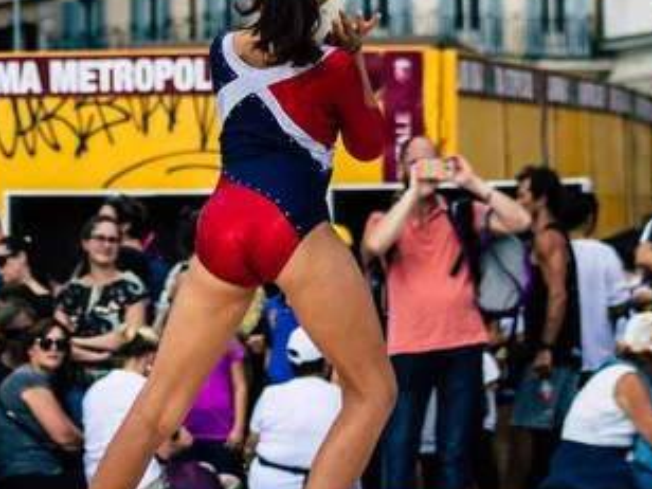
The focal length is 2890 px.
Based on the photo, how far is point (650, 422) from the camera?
12800 millimetres

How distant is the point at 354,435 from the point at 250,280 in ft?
1.64

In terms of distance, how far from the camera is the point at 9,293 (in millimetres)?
14491

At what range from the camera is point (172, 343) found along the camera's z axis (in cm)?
775

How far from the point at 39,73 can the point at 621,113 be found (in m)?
11.2

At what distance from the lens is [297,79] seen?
7733mm

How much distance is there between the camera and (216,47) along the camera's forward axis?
7.84 meters

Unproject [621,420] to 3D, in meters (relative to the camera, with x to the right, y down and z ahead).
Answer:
(1.31, 0.78, 12.85)

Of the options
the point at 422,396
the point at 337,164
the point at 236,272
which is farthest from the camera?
the point at 337,164

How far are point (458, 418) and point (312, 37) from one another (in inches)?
221

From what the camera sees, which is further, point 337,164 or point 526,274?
point 337,164

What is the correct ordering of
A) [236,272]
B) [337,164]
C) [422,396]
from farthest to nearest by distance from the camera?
[337,164] → [422,396] → [236,272]

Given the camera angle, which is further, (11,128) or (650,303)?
(11,128)

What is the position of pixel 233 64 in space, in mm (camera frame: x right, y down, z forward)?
(-247, -484, 7762)

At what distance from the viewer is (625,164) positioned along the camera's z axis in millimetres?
35188

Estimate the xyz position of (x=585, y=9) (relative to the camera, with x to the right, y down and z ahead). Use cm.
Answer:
(671, -608, 7502)

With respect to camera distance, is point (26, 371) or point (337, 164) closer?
point (26, 371)

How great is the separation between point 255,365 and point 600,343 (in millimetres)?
1752

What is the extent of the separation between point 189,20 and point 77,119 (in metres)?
44.9

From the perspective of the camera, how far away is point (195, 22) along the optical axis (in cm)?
7046

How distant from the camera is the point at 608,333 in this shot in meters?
14.5

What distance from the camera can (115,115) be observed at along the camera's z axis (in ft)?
85.3

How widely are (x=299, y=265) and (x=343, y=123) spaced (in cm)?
41
